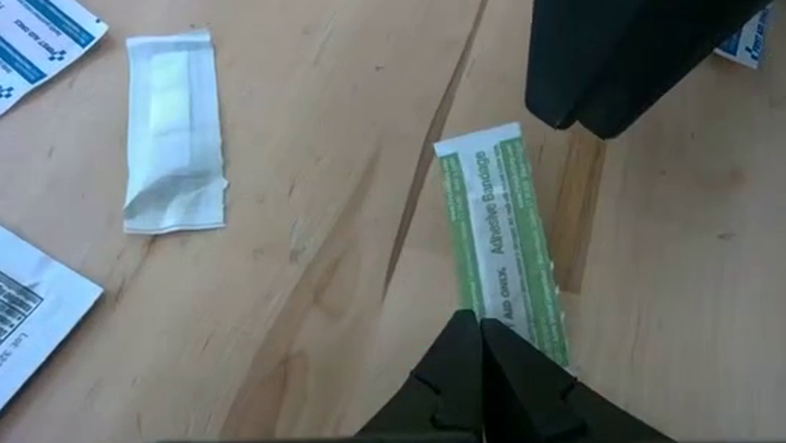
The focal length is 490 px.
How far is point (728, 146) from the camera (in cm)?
13.3
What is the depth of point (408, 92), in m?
0.132
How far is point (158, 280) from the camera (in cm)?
11.1
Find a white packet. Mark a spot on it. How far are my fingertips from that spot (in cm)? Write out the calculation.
Where the fingertips would meet: at (484, 338), depth ~ 11.0 cm
White packet: at (177, 180), depth ~ 11.9 cm
Forward = object depth - fingertip depth = 11.9 - 11.0 = 0.9 cm
Right of the fingertips ~ -7.4 cm
Down from the fingertips ~ -3.7 cm
Total distance = sqrt(forward**2 + right**2 + down**2) = sqrt(0.9**2 + (-7.4)**2 + (-3.7)**2) = 8.3 cm
